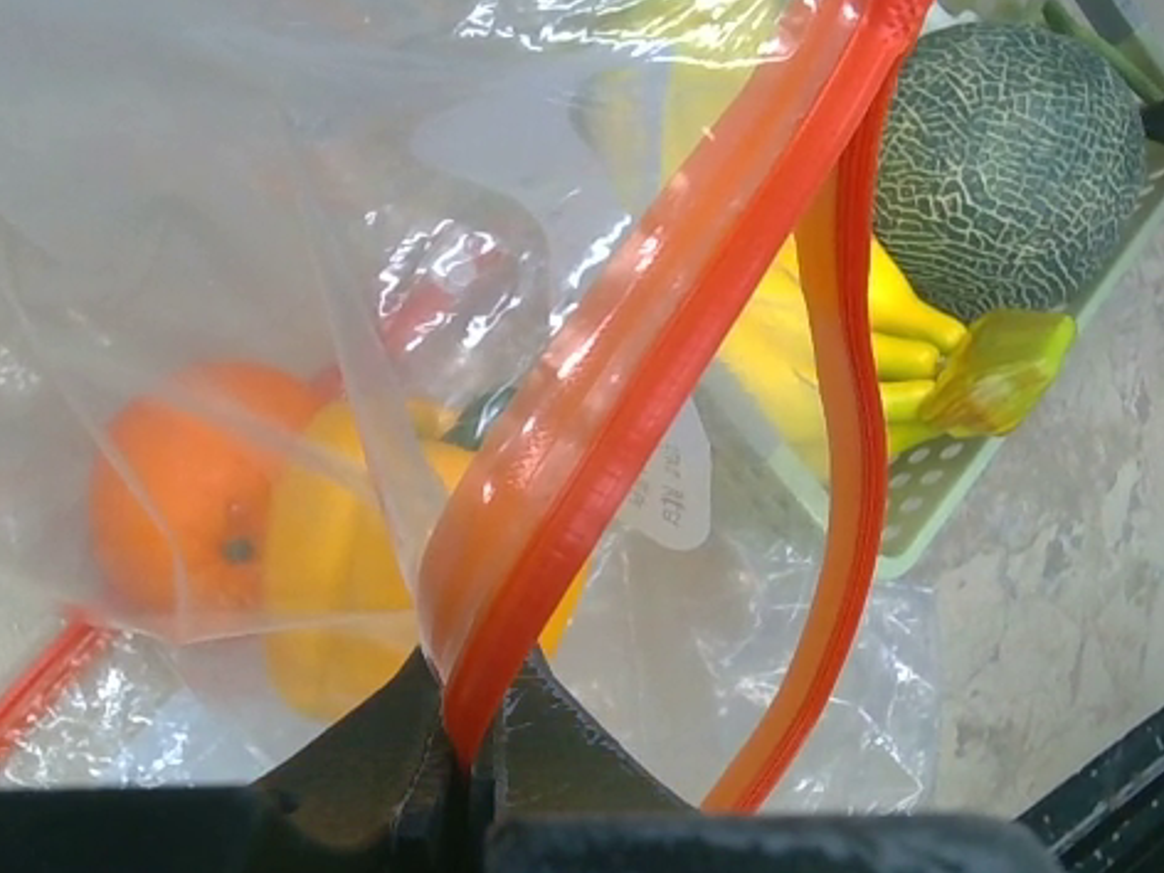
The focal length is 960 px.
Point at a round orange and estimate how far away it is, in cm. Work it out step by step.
Pixel: (181, 487)
Endpoints: (153, 612), (229, 362)
Span in pixels = √((229 − 153)² + (612 − 362)²) = 261 px
Physical span ≈ 7.8 cm
Depth = focal length × physical span / span in pixels = 960 × 7.8 / 261 = 28.7 cm
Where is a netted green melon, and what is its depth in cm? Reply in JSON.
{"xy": [1012, 161], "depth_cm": 33.1}
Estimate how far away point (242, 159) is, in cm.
29.7
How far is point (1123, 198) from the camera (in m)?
0.344
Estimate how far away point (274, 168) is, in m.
0.299
